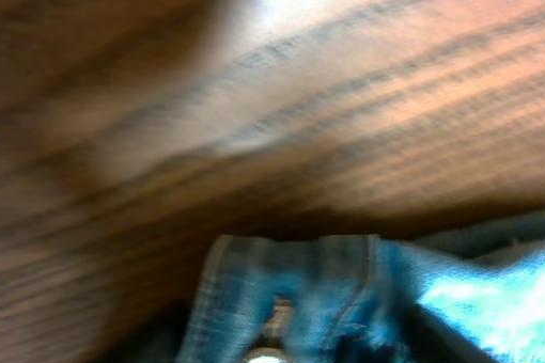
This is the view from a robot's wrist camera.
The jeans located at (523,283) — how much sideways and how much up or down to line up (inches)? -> right by 2.7; up by 0.0
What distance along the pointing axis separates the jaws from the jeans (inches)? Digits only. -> 0.5
